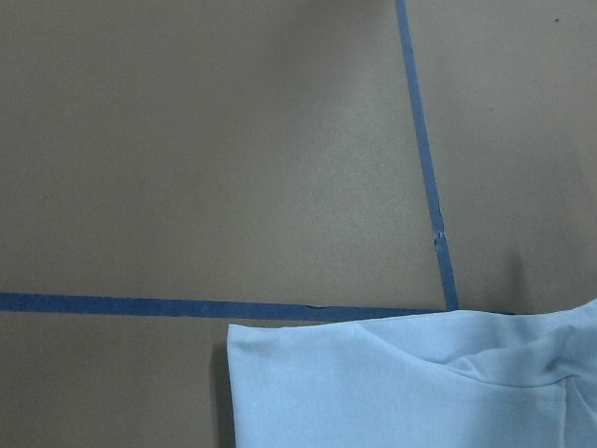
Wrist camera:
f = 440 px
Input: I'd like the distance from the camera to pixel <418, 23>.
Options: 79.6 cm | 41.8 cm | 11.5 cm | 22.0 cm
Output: 41.8 cm
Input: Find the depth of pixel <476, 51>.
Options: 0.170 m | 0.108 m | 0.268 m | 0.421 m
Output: 0.421 m
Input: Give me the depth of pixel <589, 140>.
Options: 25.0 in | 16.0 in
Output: 16.0 in
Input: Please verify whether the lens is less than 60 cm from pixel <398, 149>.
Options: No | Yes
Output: Yes
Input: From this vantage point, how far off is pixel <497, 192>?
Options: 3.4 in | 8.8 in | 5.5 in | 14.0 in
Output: 14.0 in
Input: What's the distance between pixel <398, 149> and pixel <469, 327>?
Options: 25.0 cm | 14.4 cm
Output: 14.4 cm
